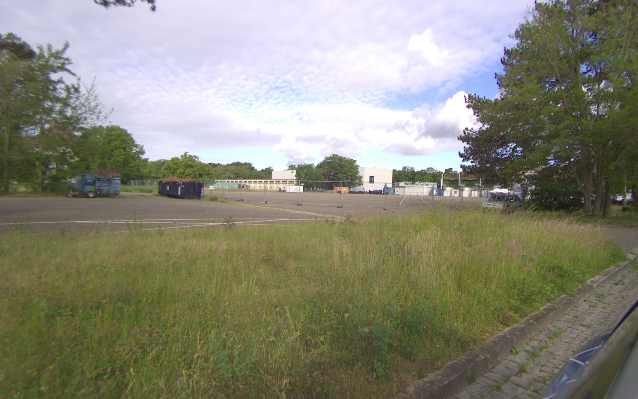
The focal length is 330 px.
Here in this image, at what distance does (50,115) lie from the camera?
21012 mm

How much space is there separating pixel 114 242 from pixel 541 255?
7.63m

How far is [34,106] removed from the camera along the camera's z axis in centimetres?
2405

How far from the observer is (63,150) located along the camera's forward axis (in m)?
25.2

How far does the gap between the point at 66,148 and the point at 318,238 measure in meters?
21.8

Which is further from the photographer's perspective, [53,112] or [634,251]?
[53,112]

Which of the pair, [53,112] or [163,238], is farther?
[53,112]

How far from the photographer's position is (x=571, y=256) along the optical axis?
6.51m

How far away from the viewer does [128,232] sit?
21.1 feet

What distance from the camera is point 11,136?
20032 millimetres

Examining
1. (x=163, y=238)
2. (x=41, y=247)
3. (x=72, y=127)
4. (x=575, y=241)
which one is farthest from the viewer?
(x=72, y=127)

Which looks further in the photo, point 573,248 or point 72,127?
point 72,127

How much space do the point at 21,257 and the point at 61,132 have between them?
1003 inches

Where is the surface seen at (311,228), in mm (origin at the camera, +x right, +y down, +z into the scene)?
(-70, 706, 7399)

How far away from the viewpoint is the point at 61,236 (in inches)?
250

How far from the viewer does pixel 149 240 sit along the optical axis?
6264 millimetres

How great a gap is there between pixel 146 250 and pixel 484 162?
2959 cm

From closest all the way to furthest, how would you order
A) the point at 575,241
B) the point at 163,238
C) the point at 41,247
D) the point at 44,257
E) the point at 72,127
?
the point at 44,257 → the point at 41,247 → the point at 163,238 → the point at 575,241 → the point at 72,127

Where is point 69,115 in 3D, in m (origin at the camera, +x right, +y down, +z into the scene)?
(-16.62, -5.20, 22.38)

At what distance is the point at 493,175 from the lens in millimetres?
29180

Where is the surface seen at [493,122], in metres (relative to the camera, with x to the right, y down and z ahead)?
(14.71, -5.78, 27.18)

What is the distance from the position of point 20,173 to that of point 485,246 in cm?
2762

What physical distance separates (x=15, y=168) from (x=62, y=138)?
392 cm
